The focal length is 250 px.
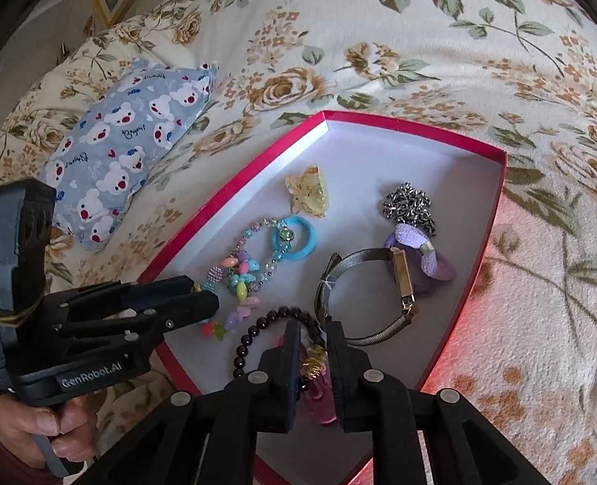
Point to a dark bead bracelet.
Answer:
(258, 330)

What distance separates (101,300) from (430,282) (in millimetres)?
222

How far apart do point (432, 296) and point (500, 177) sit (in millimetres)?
130

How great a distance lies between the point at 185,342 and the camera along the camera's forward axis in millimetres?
166

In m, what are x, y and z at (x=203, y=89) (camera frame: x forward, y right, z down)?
(0.553, -0.254, -0.411)

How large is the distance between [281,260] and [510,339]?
162mm

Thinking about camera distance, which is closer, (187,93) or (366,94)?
(366,94)

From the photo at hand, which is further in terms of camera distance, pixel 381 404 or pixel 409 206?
pixel 409 206

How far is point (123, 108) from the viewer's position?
16.45 inches

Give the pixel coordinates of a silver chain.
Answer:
(410, 207)

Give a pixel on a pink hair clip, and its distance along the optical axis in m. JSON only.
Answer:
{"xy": [321, 396], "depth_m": 0.106}

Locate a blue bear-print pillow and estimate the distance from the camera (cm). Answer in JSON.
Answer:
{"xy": [126, 145], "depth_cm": 42.7}

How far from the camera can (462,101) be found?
0.275 meters

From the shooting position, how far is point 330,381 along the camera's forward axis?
0.113m

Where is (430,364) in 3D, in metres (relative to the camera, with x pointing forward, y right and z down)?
(0.097, 0.062, 0.056)

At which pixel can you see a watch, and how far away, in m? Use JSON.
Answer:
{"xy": [385, 293], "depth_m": 0.144}

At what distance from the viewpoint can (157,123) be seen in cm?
48.1

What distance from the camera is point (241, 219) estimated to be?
234 mm

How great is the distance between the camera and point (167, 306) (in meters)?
0.130

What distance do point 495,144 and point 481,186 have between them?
9.5cm

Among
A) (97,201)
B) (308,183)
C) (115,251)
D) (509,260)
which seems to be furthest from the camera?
(97,201)

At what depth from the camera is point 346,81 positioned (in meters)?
0.393
